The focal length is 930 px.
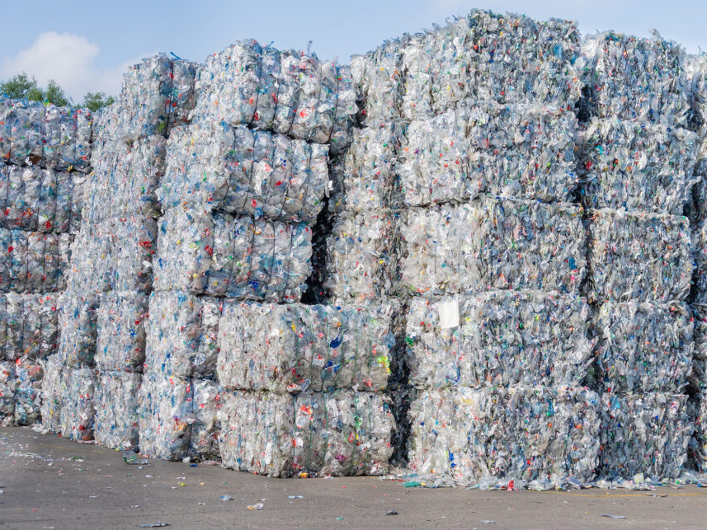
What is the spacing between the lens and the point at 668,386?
8.54m

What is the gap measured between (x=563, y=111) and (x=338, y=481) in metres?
3.83

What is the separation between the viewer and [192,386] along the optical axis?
8682 millimetres

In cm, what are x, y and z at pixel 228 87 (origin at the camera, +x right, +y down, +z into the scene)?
(-119, -169, 890)

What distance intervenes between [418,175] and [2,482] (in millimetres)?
4444

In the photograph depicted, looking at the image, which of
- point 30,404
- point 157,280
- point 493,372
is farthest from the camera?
point 30,404

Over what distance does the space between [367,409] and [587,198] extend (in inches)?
109

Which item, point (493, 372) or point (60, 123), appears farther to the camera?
point (60, 123)

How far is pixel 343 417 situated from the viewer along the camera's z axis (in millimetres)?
8230

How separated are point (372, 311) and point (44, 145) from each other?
20.8ft

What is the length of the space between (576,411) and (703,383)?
5.73ft

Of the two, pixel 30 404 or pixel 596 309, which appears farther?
pixel 30 404

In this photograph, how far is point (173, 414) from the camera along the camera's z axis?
28.4 ft

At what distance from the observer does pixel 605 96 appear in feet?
28.6

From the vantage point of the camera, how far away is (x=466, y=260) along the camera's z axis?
794 centimetres

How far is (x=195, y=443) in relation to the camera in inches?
343

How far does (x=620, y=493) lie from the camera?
7789mm

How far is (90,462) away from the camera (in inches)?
352

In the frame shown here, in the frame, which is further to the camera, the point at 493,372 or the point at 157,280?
the point at 157,280

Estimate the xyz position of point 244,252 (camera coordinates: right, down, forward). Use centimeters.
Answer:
(-102, -12, 875)

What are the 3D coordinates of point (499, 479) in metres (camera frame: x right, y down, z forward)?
(1.20, 1.76, 7.62)

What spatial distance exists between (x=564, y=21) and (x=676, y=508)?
4.41m

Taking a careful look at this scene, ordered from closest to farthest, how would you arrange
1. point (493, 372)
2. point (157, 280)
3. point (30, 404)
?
point (493, 372) → point (157, 280) → point (30, 404)
